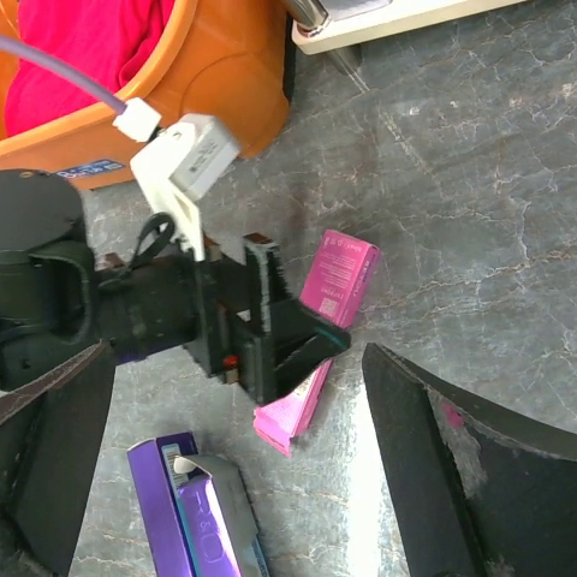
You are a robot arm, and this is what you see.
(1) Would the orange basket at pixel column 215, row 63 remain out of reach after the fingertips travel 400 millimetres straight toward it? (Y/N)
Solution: N
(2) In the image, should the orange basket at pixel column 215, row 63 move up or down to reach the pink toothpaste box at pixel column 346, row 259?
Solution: Down
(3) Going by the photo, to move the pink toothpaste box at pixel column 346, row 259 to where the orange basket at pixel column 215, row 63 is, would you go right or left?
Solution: Left
